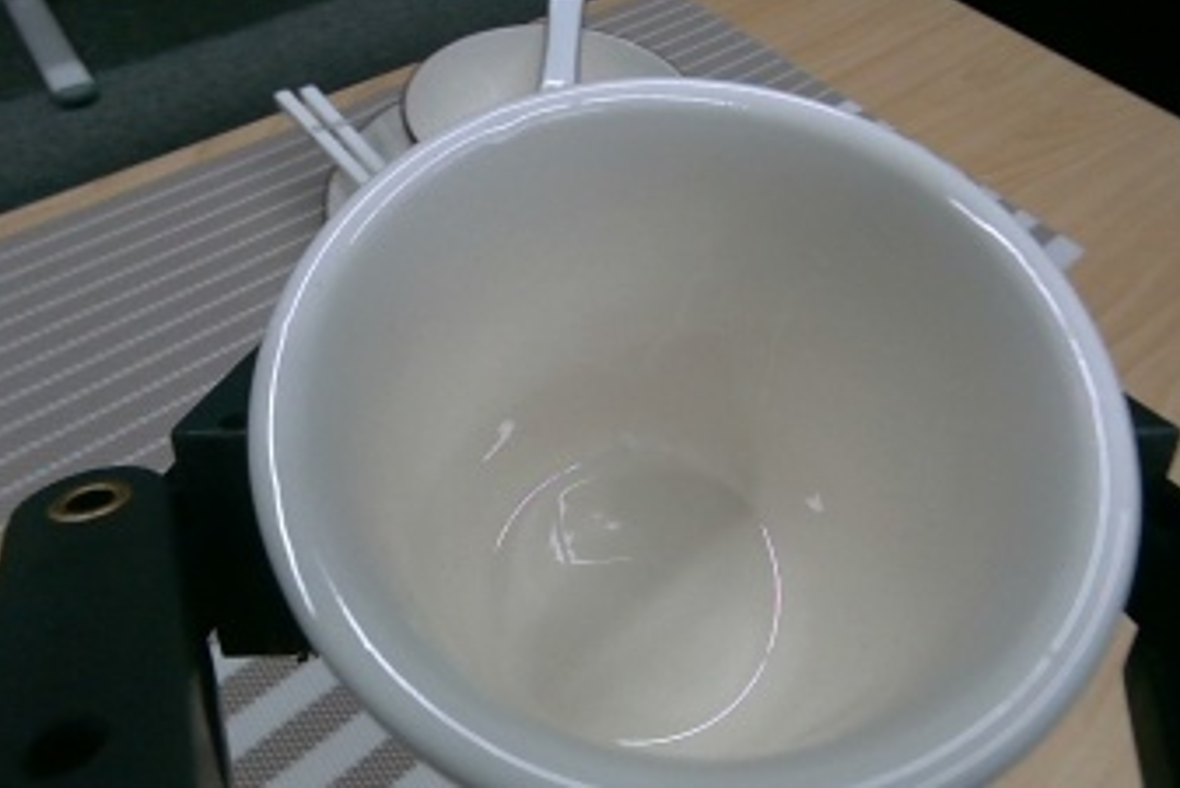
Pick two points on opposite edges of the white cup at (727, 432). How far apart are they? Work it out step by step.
True span: about 7.9 cm
Endpoints: (253, 432), (1125, 432)
Span in the image = 1125 - 253 = 872 px
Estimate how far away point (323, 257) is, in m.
0.076
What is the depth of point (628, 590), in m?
0.103
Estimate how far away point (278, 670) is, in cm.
23.2
